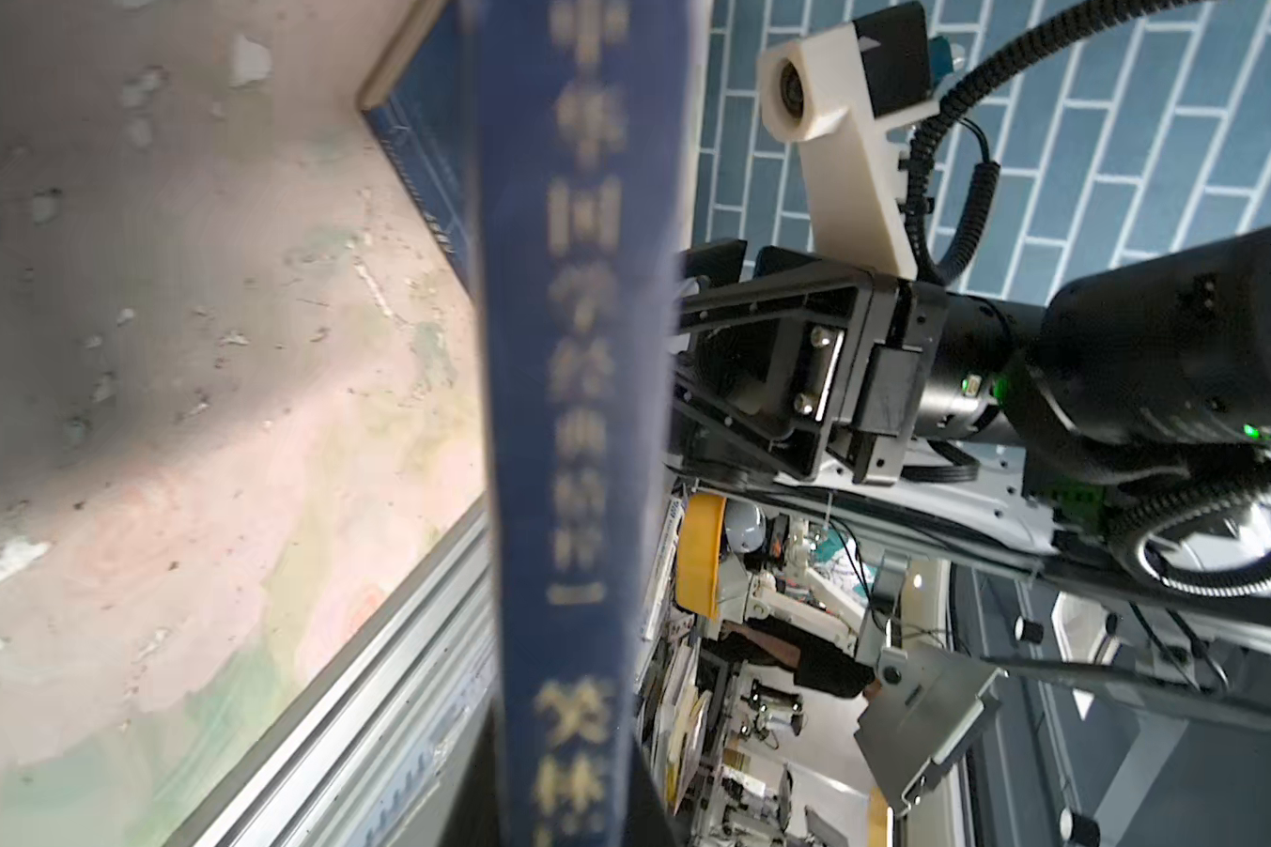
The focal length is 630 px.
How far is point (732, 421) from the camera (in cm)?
20.7
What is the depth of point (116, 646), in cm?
18.5
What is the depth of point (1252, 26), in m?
0.536
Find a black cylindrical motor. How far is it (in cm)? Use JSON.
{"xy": [1247, 338], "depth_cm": 15.5}
